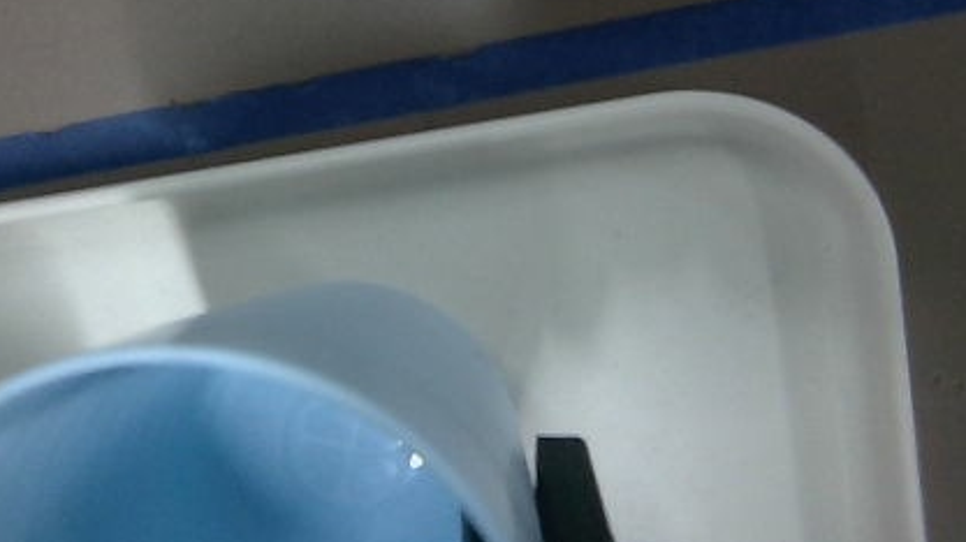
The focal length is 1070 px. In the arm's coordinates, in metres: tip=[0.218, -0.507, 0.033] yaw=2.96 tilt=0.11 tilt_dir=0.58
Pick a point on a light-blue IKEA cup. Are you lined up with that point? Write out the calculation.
Light-blue IKEA cup: at (311, 436)
Going straight down, the gripper lands at: (525, 382)
Error right in the image ≈ -0.038 m
Error up in the image ≈ -0.004 m
Image right, in the arm's axes = (cos(yaw), sin(yaw)) = (cos(2.96), sin(2.96)) = (-0.984, 0.181)
Image up, in the arm's axes = (-sin(yaw), cos(yaw)) = (-0.181, -0.984)
Move = error right * image right + error up * image up = -0.038 * (-0.984, 0.181) + (-0.004) * (-0.181, -0.984) = (0.038, -0.003) m
Target = tip + move = (0.218, -0.507) + (0.038, -0.003) = (0.256, -0.510) m
Distance to move = sqrt(0.038^2 + (-0.003)^2) = 0.038 m
Lined up (within 0.02 m)? 0.038 >= 0.02, so no
